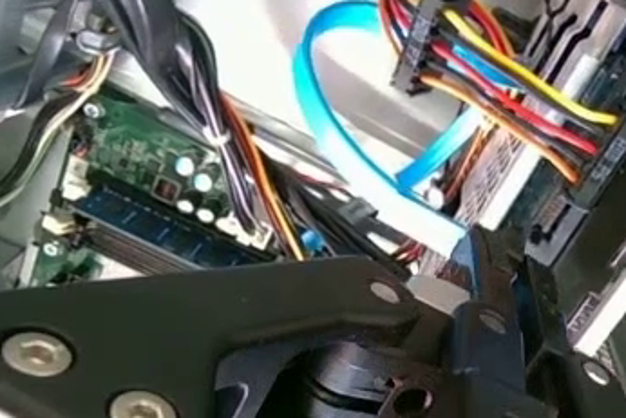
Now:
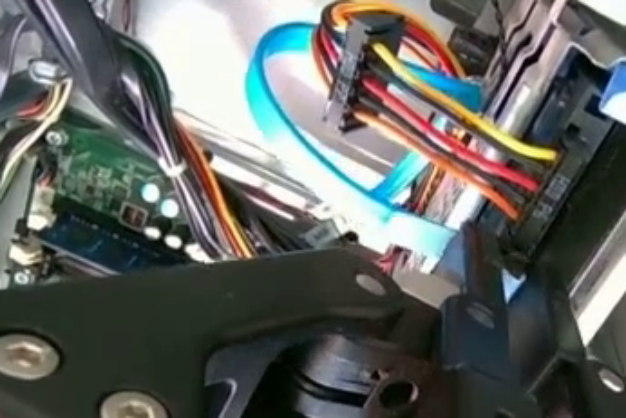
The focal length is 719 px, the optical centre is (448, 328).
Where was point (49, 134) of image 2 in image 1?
[87, 107]
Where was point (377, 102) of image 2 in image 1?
[444, 66]
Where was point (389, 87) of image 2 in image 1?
[456, 53]
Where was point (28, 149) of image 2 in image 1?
[65, 121]
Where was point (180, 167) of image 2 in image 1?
[224, 137]
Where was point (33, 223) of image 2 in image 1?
[68, 193]
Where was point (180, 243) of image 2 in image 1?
[211, 217]
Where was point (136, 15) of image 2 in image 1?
out of view
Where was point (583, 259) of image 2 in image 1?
out of view
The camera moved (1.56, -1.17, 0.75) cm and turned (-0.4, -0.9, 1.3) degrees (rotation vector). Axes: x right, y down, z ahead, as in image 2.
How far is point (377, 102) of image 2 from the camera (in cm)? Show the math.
In image 1: (444, 66)
Lens distortion: small
Corrected for the turn = (444, 66) rotated by (0.4, 0.9, -1.3) degrees = (449, 60)
Shift in x = 449 - 377 = 72 px
Pixels from centre = 449 - 448 = 1 px
Depth = (focal length * move right - pixels from centre * move ahead) / shift = (719 * 1.56 - 1 * 0.75) / 72 = (1121.64 - 0.75) / 72 = 1120.89 / 72 = 15.6 cm
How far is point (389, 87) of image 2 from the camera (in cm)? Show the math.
In image 1: (456, 53)
Lens distortion: small
Corrected for the turn = (456, 53) rotated by (0.4, 0.9, -1.3) degrees = (461, 47)
Shift in x = 461 - 389 = 72 px
Pixels from centre = 461 - 448 = 13 px
Depth = (focal length * move right - pixels from centre * move ahead) / shift = (719 * 1.56 - 13 * 0.75) / 72 = (1121.64 - 9.75) / 72 = 1111.89 / 72 = 15.4 cm
